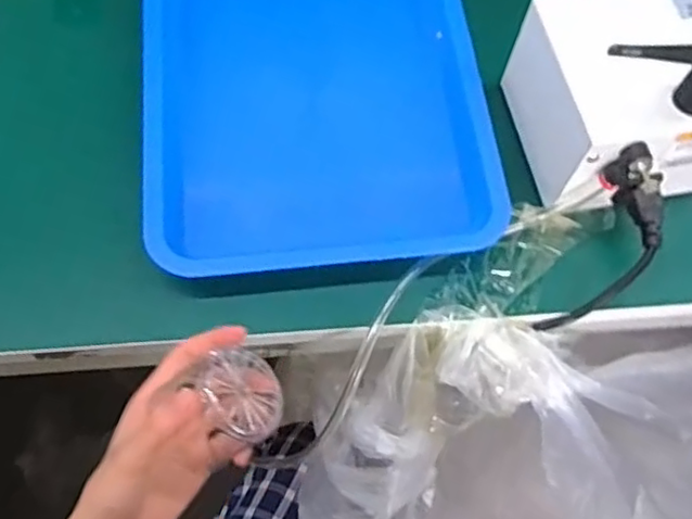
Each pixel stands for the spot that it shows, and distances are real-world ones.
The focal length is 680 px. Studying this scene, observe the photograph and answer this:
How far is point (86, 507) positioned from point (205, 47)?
38.3 centimetres

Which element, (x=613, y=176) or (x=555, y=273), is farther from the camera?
(x=555, y=273)

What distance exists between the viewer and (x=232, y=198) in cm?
55.8

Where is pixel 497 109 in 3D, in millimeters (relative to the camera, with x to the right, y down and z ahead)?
(127, -127, 573)

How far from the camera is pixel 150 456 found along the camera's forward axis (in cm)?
36.6

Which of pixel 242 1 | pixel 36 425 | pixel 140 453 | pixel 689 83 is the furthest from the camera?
pixel 36 425

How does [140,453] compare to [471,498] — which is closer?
[140,453]

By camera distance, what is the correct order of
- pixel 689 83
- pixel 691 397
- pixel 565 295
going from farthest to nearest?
1. pixel 691 397
2. pixel 565 295
3. pixel 689 83

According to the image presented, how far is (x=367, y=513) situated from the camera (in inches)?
21.14

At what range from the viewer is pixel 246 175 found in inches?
22.39

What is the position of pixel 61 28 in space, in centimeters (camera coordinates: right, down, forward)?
(-26.1, -21.1, 62.4)

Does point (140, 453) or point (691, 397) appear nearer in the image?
point (140, 453)

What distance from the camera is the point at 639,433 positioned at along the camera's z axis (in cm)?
69.7

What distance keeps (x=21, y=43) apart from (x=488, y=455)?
0.61 metres

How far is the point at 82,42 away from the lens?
0.64m

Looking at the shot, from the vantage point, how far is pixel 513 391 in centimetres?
50.7

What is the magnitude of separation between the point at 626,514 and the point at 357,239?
0.32 metres

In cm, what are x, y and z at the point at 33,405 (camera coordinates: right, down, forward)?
(-48.3, 22.5, 105.1)

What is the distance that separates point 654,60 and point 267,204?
307 millimetres

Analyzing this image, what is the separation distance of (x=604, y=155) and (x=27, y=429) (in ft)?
3.16

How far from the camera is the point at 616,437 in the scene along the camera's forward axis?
69.5 centimetres

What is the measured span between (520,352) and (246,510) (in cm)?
33.2

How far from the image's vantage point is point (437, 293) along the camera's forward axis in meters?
0.50
